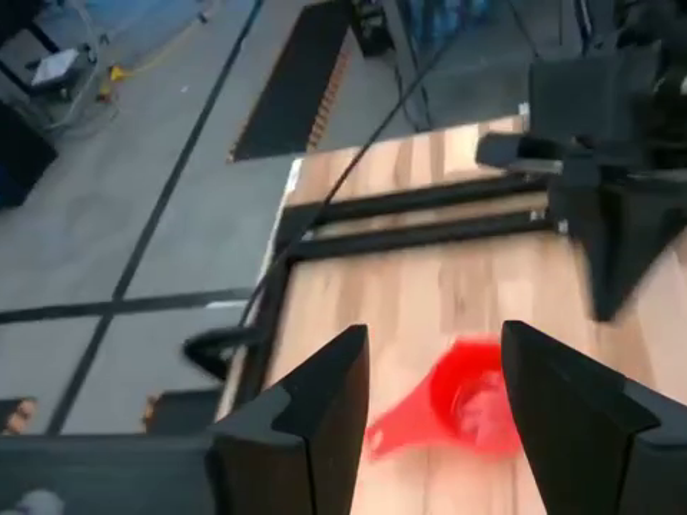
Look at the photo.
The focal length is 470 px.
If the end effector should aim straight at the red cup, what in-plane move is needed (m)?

0.037 m right, then 0.168 m down

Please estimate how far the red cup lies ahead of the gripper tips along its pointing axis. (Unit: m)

0.193 m

